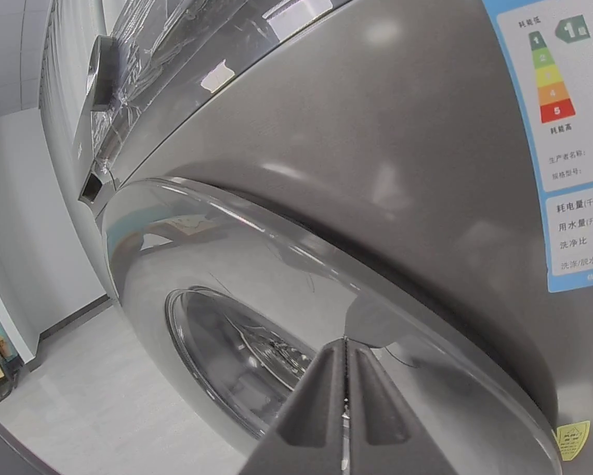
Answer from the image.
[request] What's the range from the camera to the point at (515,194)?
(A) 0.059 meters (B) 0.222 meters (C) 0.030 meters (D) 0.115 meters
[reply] (A) 0.059 meters
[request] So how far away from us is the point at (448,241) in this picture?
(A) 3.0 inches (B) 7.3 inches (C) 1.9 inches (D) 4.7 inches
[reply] (A) 3.0 inches
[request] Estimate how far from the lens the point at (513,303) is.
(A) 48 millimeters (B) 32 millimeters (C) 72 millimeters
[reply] (C) 72 millimeters
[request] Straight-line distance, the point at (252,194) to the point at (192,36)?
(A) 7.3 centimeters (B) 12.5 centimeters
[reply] (A) 7.3 centimeters
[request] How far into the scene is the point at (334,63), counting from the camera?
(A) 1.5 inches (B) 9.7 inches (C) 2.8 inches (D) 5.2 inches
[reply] (C) 2.8 inches
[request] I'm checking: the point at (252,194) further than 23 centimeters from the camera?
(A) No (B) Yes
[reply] (A) No
